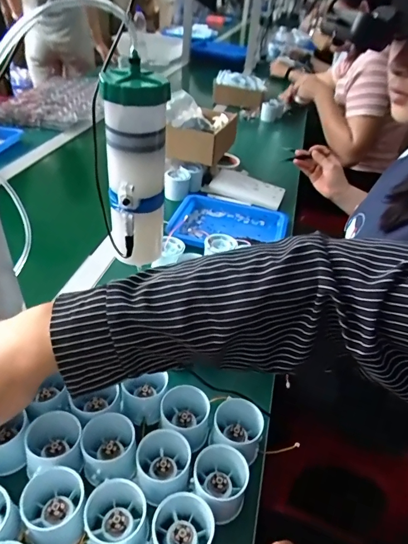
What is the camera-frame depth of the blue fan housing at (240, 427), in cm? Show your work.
Edges: (228, 397), (250, 465)
Physical size parallel to the image plane ≈ 7.6 cm
Size in the image = sqrt((250 - 228)^2 + (465 - 397)^2) = 71 px
Focal length ≈ 390 px
Distance from the camera = focal length * physical size / size in the image = 390 * 7.6 / 71 = 41.7 cm
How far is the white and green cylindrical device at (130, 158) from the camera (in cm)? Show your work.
Edges: (134, 50), (134, 264)
Physical size parallel to the image plane ≈ 20.8 cm
Size in the image = 264 - 50 = 214 px
Distance from the camera = focal length * physical size / size in the image = 390 * 20.8 / 214 = 37.9 cm
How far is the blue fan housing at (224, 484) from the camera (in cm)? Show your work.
Edges: (221, 444), (221, 525)
Physical size parallel to the image plane ≈ 7.8 cm
Size in the image = 525 - 444 = 81 px
Distance from the camera = focal length * physical size / size in the image = 390 * 7.8 / 81 = 37.6 cm
